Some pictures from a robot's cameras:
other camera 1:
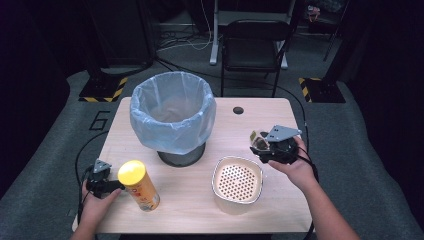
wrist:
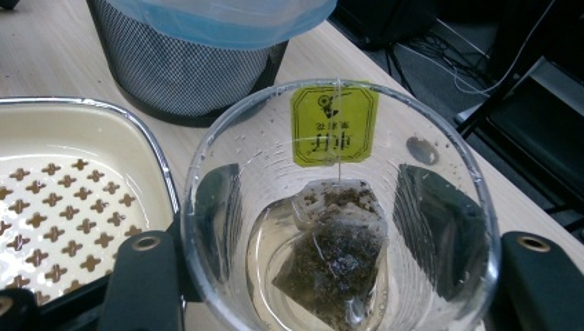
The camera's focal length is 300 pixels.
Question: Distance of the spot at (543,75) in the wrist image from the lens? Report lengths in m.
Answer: 1.588

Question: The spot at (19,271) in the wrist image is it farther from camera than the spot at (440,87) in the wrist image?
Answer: no

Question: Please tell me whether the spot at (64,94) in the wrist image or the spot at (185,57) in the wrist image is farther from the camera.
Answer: spot at (64,94) in the wrist image

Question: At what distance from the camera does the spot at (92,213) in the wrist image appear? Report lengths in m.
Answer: 0.146

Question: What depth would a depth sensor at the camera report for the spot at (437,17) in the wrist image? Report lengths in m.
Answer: 2.025

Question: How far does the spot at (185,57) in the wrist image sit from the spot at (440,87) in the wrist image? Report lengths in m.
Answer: 1.895

